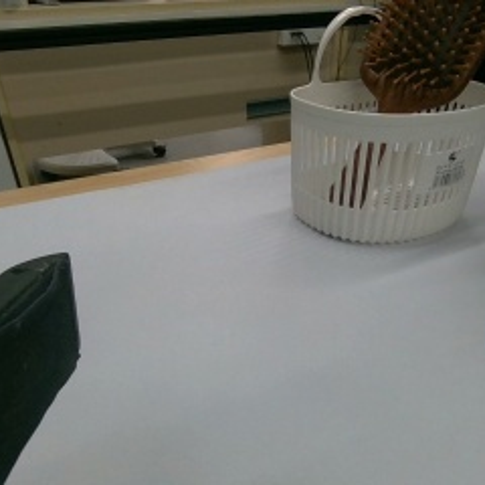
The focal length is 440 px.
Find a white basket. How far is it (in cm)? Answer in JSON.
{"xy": [384, 166], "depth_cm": 29.4}
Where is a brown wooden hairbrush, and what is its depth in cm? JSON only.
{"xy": [431, 35], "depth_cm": 30.2}
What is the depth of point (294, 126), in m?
0.33
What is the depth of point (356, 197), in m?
0.31
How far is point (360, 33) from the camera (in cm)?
159.0
